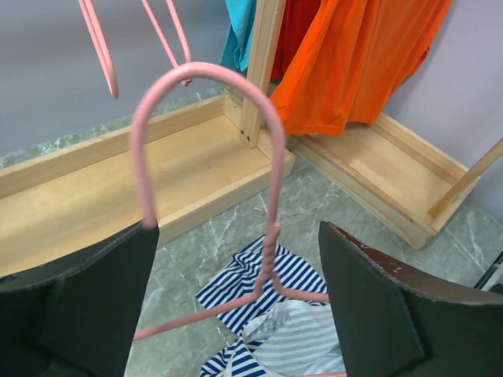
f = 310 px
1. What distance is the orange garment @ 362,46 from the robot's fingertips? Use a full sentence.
The gap from the gripper tips to the orange garment @ 362,46 is around 40.7 cm.
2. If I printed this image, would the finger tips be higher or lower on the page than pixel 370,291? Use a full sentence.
In the image, the finger tips appear higher than pixel 370,291.
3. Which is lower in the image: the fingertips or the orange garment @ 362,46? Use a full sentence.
In the image, the fingertips appear lower than the orange garment @ 362,46.
